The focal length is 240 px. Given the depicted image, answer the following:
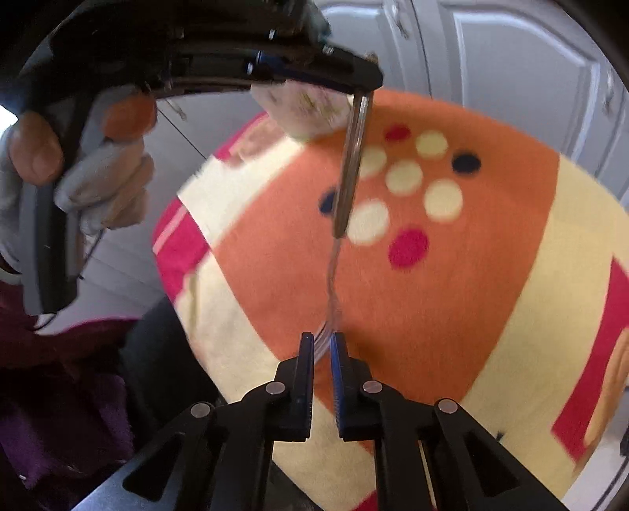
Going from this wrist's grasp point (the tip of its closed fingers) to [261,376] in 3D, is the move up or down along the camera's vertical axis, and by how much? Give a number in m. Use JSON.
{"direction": "down", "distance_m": 0.037}

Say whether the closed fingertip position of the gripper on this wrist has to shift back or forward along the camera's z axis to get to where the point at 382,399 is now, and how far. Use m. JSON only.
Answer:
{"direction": "back", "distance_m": 0.056}

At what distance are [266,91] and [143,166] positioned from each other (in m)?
0.162

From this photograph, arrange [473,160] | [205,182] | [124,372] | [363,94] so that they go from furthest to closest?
1. [205,182]
2. [124,372]
3. [473,160]
4. [363,94]

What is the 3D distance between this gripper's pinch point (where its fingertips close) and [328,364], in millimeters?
35

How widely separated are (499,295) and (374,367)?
9.8cm

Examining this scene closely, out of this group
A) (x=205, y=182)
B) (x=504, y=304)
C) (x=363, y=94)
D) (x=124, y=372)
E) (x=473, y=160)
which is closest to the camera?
(x=363, y=94)

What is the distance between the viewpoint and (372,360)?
5.77 inches

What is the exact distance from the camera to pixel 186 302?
0.226 metres

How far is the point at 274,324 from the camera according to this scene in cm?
18.2

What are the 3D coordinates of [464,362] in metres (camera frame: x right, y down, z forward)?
(0.092, 0.052, 0.124)

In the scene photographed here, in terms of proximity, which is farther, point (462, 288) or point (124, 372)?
point (124, 372)

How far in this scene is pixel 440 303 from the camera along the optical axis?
0.143 meters

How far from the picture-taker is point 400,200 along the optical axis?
7.16 inches

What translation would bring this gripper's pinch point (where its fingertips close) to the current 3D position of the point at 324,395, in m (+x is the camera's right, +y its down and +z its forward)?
(0.004, 0.041, 0.020)

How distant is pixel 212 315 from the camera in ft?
0.684

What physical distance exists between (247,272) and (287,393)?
0.148 metres

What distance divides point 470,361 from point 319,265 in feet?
0.424

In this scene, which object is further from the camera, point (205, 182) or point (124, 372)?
point (205, 182)

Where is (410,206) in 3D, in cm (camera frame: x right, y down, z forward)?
(7.4, -5.7, 17.6)

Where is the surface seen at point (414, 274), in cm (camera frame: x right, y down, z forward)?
(6.7, -0.3, 15.7)

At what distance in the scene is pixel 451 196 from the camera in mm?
166

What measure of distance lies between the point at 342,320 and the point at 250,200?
6.67 inches

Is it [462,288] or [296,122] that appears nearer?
[462,288]

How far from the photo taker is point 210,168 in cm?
32.3

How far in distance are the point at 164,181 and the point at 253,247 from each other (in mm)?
577

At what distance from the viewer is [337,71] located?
82mm
